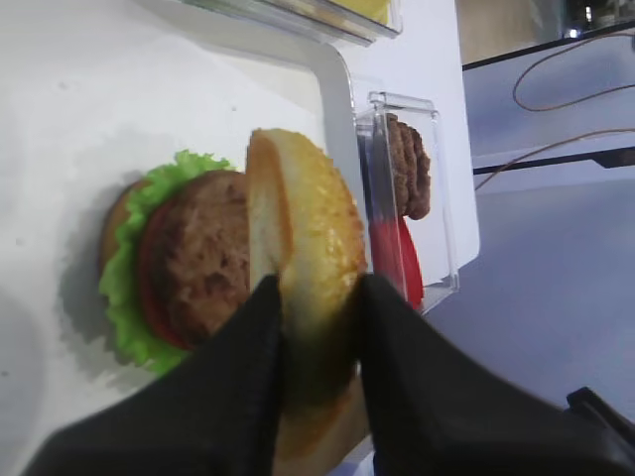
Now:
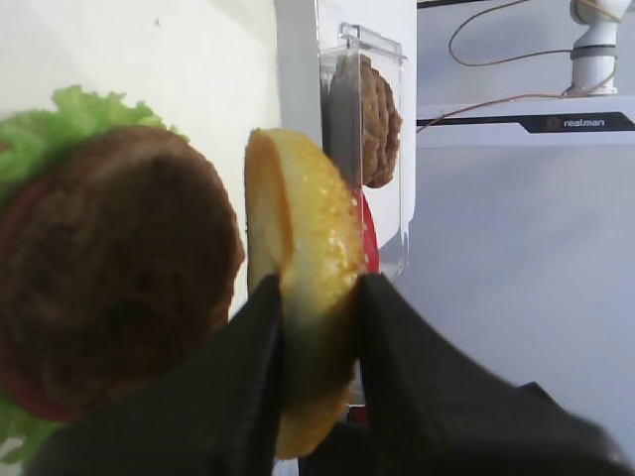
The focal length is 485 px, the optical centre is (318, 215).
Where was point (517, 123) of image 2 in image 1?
[590, 160]
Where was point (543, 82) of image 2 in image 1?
[619, 119]
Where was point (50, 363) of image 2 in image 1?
[174, 300]
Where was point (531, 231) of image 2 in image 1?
[631, 272]
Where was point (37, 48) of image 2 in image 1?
[163, 131]
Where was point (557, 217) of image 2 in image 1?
out of view
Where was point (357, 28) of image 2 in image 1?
[383, 94]
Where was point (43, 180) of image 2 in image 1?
[169, 201]
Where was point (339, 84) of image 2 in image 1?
[372, 137]
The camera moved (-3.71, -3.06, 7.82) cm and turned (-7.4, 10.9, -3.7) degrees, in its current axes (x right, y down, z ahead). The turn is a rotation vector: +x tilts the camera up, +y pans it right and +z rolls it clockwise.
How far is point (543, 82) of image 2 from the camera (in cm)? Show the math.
In image 1: (619, 119)
Lens distortion: small
With the camera's turn undone = (619, 119) rotated by (7.4, -10.9, 3.7) degrees = (517, 80)
Parallax in x = 517 - 543 = -26 px
Pixels from centre = 517 - 318 = 199 px
Depth = (focal length * move right - pixels from centre * move ahead) / parallax = (485 * (-3.71) - 199 * 7.82) / (-26) = (-1799.35 - 1556.18) / (-26) = -3355.53 / (-26) = 129.1 cm
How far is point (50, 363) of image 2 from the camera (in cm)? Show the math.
In image 1: (174, 300)
Lens distortion: small
With the camera's turn undone = (174, 300) rotated by (7.4, -10.9, 3.7) degrees = (65, 227)
Parallax in y = 227 - 363 = -136 px
Pixels from centre = 227 - 215 = 12 px
Depth = (focal length * move down - pixels from centre * move ahead) / parallax = (485 * (-3.06) - 12 * 7.82) / (-136) = (-1484.1 - 93.84) / (-136) = -1577.94 / (-136) = 11.6 cm
